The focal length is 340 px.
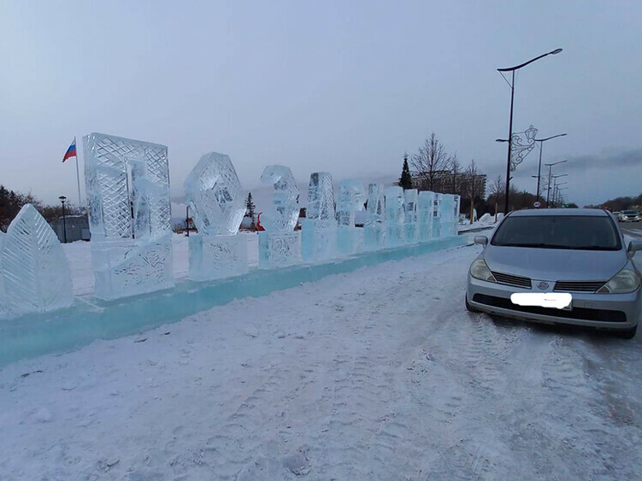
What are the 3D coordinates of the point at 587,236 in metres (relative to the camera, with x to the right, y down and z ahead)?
(3.68, -0.06, 4.96)

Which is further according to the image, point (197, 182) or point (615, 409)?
point (197, 182)

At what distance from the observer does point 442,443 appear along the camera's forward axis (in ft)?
7.61

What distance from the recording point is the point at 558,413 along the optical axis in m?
2.74

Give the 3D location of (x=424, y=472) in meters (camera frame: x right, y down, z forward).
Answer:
(0.62, 1.40, 2.07)

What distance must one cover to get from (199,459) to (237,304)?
11.0ft

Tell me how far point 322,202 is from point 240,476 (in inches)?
264

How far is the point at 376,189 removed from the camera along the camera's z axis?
10160 mm

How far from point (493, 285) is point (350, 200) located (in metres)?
5.19

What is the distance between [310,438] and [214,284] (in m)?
3.36

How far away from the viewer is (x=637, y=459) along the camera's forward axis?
228 cm

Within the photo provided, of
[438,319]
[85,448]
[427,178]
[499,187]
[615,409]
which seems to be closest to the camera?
[85,448]

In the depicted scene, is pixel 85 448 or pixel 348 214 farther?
pixel 348 214

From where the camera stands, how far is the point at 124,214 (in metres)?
4.38

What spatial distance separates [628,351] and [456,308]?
6.44ft

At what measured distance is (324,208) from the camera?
8283 millimetres

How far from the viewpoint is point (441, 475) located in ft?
6.71

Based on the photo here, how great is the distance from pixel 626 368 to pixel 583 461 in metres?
1.86

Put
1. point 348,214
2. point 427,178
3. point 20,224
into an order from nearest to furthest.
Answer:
point 20,224, point 348,214, point 427,178

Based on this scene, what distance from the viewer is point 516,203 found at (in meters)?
65.5

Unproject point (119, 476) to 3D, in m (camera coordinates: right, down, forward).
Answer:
(-1.22, 1.42, 1.91)

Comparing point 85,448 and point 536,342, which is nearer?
point 85,448

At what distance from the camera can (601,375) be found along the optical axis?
3.35 meters
